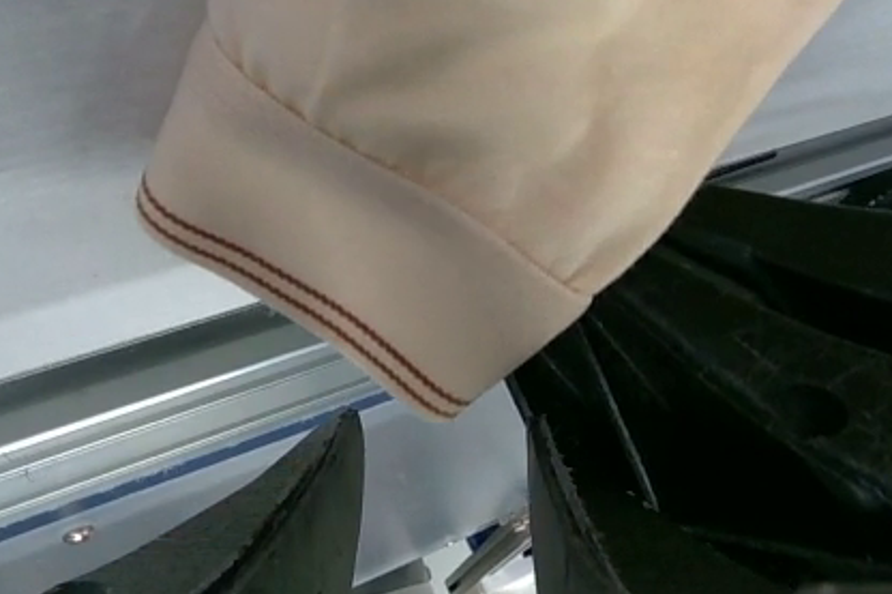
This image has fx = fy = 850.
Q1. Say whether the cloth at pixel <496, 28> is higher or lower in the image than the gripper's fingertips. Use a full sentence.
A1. The cloth at pixel <496, 28> is higher in the image.

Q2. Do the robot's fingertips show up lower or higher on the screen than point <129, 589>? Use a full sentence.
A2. The robot's fingertips are higher in the camera image.

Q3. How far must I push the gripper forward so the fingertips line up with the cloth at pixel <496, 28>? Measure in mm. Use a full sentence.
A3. Counting only the direction the gripper points, the cloth at pixel <496, 28> is ahead of the jaw tips by 5 millimeters.

